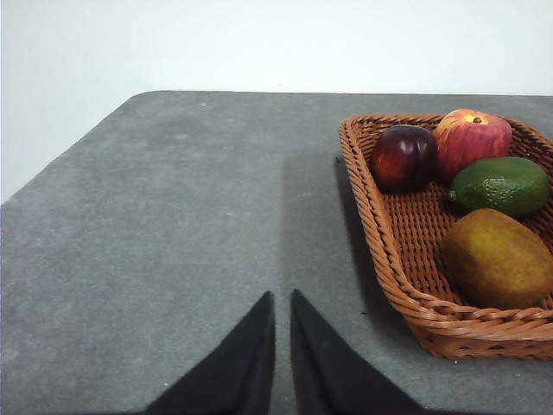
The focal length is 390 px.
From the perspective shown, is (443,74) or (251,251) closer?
(251,251)

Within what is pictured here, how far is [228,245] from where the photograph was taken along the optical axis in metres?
0.337

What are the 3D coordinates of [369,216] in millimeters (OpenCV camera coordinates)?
(59, 6, 269)

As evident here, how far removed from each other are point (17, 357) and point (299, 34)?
601mm

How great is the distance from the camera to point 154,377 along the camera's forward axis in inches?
9.13

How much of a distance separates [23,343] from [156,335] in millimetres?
83

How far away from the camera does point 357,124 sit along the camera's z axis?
421mm

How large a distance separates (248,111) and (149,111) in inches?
6.20

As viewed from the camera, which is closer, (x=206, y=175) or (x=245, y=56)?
(x=206, y=175)

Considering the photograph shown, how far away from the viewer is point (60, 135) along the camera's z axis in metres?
0.747

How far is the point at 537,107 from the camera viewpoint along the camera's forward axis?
648mm

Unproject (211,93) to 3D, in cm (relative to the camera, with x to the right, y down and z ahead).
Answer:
(-12.9, -20.6, 70.7)

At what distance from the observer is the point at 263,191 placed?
1.362ft

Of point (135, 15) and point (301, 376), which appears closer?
point (301, 376)

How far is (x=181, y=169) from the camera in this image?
1.499 ft

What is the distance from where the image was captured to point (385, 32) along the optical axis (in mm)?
658

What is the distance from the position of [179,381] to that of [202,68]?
68.9 cm
